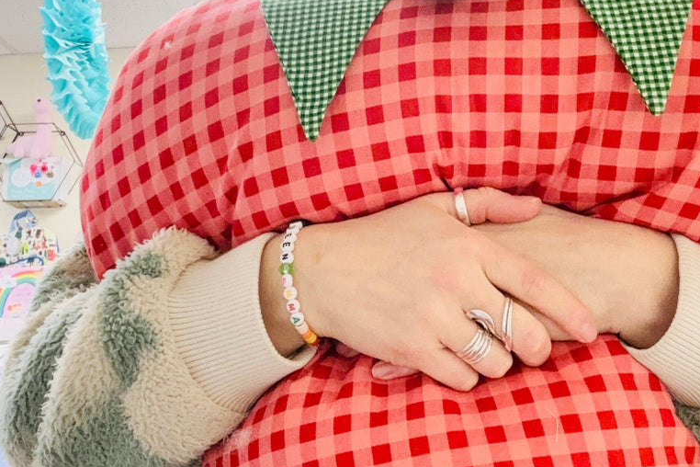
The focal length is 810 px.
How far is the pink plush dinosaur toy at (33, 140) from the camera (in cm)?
325.2
